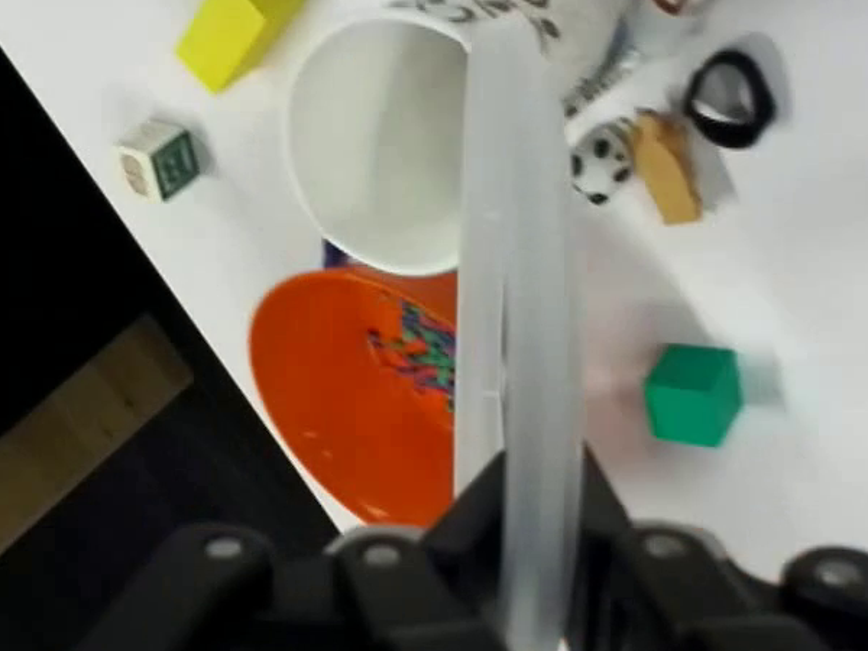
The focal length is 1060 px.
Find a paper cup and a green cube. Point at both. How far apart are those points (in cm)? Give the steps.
Paper cup: pixel (381, 81), depth ≈ 33.6 cm
Green cube: pixel (696, 388), depth ≈ 42.3 cm
Difference in the image plane ≈ 16.3 cm
Depth difference = 42.3 − 33.6 = 8.7 cm
Total distance = √(difference in the image plane² + depth difference²) = √(16.3² + 8.7²) = 18.5 cm
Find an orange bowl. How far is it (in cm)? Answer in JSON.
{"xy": [355, 323], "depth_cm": 55.1}
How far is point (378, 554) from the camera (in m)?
0.125
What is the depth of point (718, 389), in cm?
42.4
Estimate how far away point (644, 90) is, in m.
0.393
